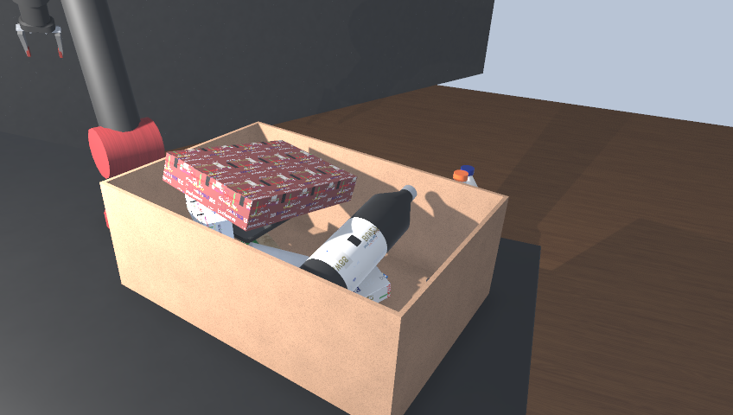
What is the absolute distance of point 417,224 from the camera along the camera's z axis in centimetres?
107.3

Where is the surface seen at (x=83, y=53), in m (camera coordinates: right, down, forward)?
(-0.567, -0.309, 1.054)

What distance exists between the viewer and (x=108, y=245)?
1.138 metres

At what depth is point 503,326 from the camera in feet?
3.197

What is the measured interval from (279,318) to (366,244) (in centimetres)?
17.8

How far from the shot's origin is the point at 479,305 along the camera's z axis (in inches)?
39.80

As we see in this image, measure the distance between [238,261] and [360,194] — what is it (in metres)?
0.399

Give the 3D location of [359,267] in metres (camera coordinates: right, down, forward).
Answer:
(-0.012, 0.094, 0.825)

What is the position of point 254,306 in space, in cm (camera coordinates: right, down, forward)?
(-17.2, 15.2, 80.7)

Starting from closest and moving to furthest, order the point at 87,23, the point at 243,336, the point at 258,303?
1. the point at 258,303
2. the point at 243,336
3. the point at 87,23

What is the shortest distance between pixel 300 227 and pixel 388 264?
242 millimetres

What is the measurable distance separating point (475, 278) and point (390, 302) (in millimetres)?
180

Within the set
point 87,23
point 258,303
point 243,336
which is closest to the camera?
point 258,303

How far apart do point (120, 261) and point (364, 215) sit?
0.477m

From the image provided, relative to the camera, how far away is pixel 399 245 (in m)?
1.121

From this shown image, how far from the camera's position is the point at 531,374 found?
80.72 inches

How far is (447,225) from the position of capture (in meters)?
1.035

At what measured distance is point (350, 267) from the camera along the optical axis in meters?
0.813

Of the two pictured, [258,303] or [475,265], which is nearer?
[258,303]

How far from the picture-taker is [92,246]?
1.129 m

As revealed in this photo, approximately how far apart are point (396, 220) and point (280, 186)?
0.203 m

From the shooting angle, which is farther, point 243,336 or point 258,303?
point 243,336
